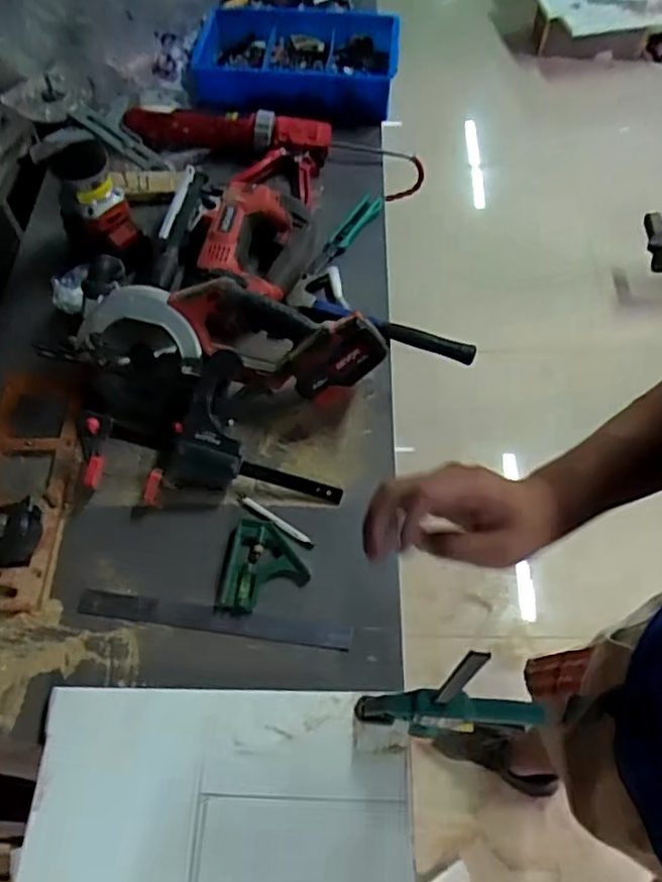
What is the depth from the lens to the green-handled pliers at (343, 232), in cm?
107.4
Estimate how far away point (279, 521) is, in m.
0.80
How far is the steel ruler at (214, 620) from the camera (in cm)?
74.3
